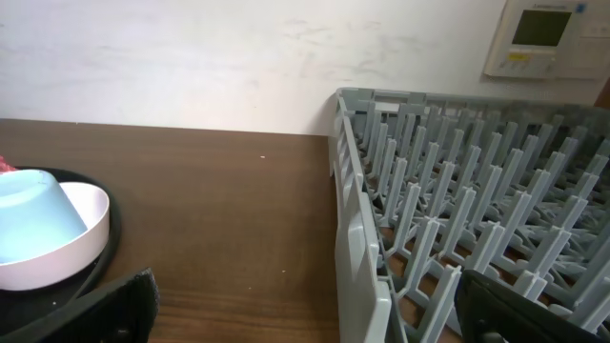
Suppose someone pokes the light-blue cup so it slides left in the picture; does it go toward the centre or away from the centre of the frame?
away from the centre
To put the white bowl @ (29, 274) dead centre, is aiming the camera a bit more to the right the correct fix?
no
Assuming x increases rightward, does the light-blue cup have a larger x-coordinate than the image's centre pixel?
no
